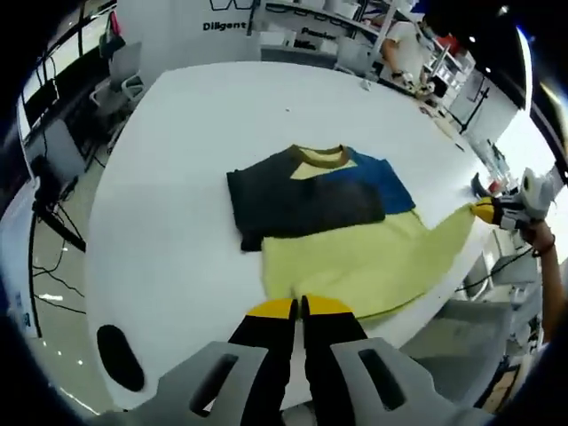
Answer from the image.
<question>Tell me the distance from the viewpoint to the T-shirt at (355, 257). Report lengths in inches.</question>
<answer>Its depth is about 10.7 inches.</answer>
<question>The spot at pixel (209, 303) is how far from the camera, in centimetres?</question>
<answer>20.7 centimetres from the camera.</answer>
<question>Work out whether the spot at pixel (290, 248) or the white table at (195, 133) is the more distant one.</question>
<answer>The farther one is the white table at (195, 133).</answer>
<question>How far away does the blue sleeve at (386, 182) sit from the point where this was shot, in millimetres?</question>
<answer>379 millimetres or so.</answer>
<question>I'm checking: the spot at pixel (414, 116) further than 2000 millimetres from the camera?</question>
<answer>No.</answer>
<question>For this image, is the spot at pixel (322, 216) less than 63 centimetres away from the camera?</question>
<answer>Yes.</answer>
